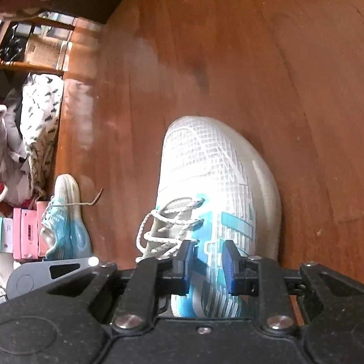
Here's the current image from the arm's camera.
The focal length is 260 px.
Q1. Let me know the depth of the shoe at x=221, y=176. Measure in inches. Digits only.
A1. 7.7

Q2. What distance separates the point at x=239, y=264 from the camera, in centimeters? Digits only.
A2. 10.3

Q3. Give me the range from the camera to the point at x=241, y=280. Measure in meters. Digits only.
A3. 0.094

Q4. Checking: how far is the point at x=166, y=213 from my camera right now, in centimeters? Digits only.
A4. 21.2

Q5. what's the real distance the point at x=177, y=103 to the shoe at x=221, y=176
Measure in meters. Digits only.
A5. 0.168

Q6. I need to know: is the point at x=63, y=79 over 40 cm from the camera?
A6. yes

